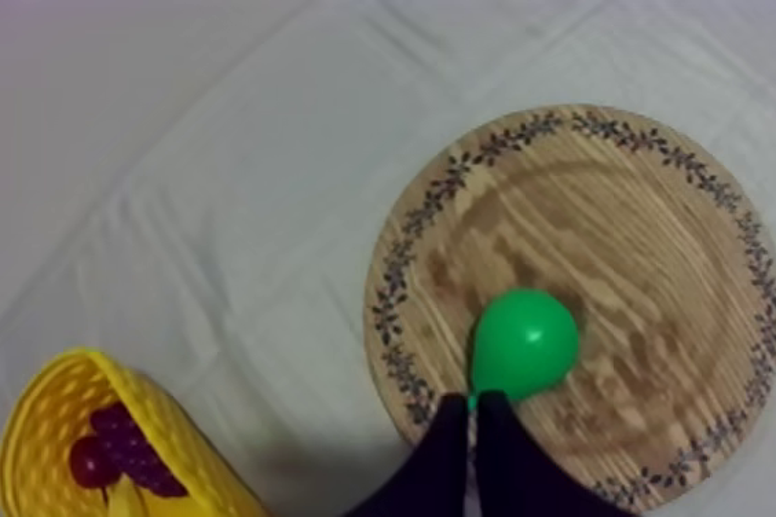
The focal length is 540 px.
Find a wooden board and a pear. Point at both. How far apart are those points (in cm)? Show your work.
Wooden board: at (659, 261), depth ≈ 40.9 cm
Pear: at (524, 343), depth ≈ 35.2 cm
Offset in the image plane ≈ 13.0 cm
Depth offset = 40.9 - 35.2 = 5.7 cm
Straight-line distance = √(offset in the image plane² + depth offset²) = √(13.0² + 5.7²) = 14.2 cm
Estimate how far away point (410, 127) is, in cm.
47.6
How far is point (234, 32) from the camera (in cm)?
53.3
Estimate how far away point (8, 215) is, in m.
0.507
